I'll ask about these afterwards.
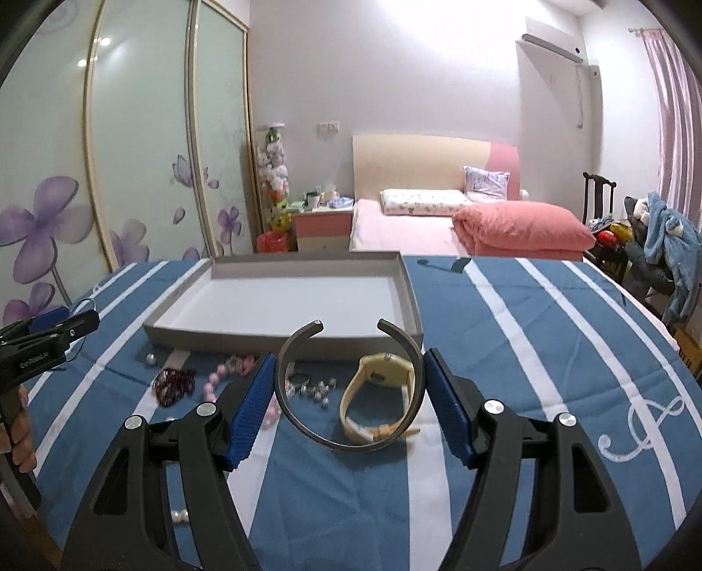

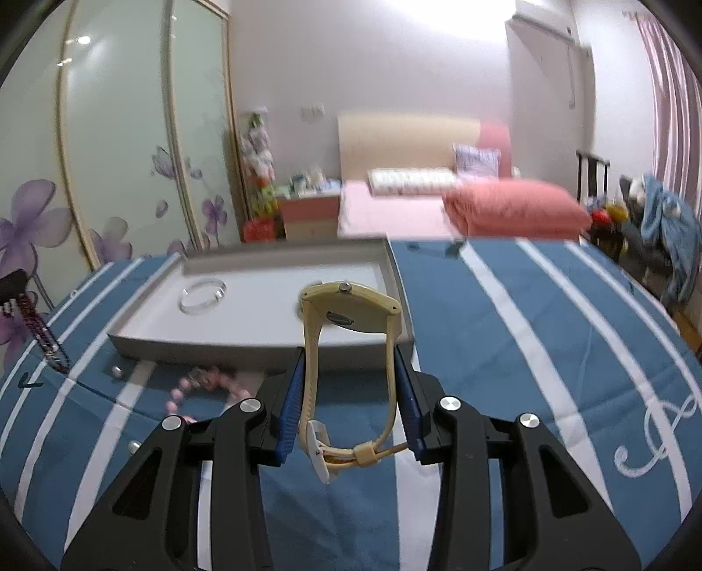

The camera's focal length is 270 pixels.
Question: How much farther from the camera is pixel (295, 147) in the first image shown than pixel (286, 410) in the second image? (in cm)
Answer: 197 cm

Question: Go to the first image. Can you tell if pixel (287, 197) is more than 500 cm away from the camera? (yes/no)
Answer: No

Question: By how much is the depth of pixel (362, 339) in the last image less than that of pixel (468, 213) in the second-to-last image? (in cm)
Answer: 102 cm

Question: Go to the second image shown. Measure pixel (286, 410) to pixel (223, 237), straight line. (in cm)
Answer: About 203 cm

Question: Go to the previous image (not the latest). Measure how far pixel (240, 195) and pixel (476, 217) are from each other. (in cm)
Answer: About 172 cm

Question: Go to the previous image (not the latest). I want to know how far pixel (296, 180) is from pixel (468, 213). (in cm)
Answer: About 151 cm

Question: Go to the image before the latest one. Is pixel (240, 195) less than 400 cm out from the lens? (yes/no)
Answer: Yes

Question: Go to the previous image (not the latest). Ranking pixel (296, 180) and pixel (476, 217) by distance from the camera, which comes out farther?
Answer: Pixel (296, 180)

